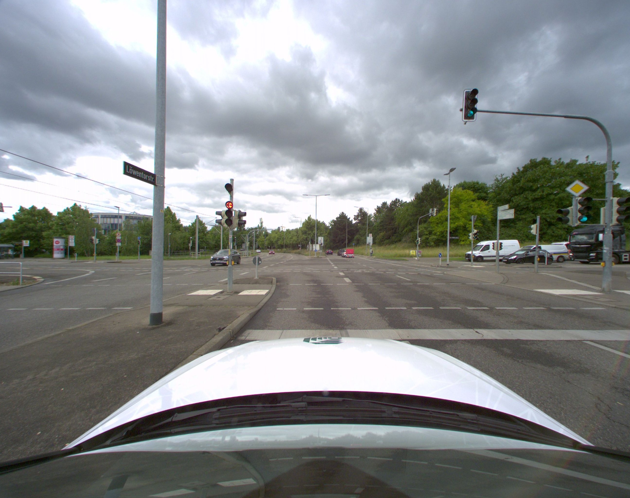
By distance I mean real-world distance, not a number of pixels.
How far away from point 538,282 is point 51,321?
1582 cm

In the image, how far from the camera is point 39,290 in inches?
358

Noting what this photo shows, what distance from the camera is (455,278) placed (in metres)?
11.9

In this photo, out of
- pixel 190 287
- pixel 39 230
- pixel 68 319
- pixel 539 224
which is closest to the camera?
pixel 68 319

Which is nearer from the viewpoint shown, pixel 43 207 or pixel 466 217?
pixel 466 217

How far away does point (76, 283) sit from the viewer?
11.5 metres

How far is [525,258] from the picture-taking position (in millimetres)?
22119

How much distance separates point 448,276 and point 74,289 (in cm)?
1716

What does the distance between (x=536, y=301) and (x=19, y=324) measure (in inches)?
489

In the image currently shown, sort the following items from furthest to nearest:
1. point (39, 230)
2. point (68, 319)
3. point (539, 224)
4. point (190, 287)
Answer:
point (39, 230) → point (539, 224) → point (190, 287) → point (68, 319)

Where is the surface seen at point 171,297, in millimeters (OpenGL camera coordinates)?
(-4723, -1575, -7526)

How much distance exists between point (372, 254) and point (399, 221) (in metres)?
24.1

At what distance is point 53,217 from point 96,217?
512 inches

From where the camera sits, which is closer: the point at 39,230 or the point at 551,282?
the point at 551,282

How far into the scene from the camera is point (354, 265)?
21794 mm

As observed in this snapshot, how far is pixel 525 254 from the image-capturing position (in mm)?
22035

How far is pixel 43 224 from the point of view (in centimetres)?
5446

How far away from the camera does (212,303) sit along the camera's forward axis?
648 centimetres

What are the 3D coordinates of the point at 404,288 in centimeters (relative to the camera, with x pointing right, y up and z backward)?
(319, -151, -883)

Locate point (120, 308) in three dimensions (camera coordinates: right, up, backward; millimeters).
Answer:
(-5145, -1563, -6089)

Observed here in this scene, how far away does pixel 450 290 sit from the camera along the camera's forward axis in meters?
8.50

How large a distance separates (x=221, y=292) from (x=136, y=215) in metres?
83.0

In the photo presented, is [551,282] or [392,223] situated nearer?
[551,282]
